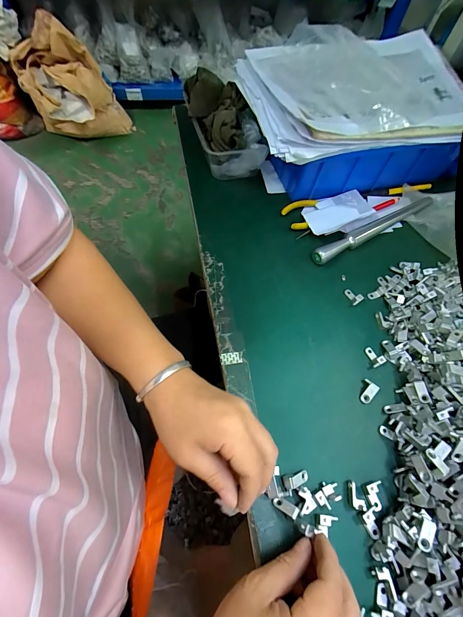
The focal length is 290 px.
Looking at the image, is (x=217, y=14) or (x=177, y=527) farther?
(x=217, y=14)

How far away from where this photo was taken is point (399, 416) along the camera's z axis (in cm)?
30.3

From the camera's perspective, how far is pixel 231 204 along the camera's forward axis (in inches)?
17.34

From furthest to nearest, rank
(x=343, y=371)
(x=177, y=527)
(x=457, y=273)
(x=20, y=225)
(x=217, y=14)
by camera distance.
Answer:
1. (x=217, y=14)
2. (x=177, y=527)
3. (x=457, y=273)
4. (x=343, y=371)
5. (x=20, y=225)

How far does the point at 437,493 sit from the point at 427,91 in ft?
1.65

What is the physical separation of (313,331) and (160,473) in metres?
0.28

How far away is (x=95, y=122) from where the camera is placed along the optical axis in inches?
66.49

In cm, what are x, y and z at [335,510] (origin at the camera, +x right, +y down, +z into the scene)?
(9.7, 18.9, 27.3)

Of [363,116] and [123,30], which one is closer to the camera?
[363,116]

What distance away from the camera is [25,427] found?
167 mm

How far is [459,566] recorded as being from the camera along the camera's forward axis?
0.782 ft

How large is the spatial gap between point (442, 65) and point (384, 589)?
643 millimetres

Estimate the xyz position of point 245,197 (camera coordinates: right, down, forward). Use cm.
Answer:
(2.2, -17.0, 44.8)

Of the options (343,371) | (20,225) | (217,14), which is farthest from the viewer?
(217,14)

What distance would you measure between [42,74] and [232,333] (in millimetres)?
2161

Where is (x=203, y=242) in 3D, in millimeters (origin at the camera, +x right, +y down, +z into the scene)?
(-39, -92, 404)

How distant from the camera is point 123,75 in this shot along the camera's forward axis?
1907mm

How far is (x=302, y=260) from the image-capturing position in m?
0.40

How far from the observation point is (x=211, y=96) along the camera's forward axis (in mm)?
419

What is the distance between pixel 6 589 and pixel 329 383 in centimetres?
29.6

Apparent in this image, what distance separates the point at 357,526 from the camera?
26.8 cm

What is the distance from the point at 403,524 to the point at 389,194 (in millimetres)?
428

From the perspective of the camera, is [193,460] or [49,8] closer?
[193,460]
